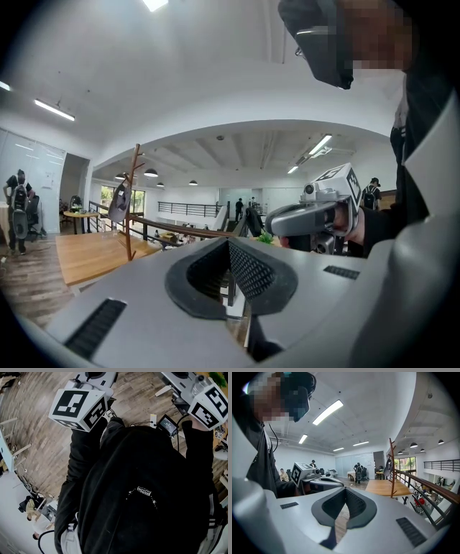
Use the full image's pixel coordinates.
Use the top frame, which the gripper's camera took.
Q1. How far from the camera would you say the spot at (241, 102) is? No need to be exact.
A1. Approximately 114 centimetres.

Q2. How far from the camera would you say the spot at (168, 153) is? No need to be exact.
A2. Approximately 504 centimetres.

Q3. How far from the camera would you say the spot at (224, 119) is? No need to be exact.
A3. Approximately 116 centimetres.

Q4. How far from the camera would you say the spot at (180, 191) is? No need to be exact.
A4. Approximately 785 centimetres.

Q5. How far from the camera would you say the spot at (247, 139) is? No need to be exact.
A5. Approximately 396 centimetres.

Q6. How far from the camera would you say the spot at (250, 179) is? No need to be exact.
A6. Approximately 699 centimetres.

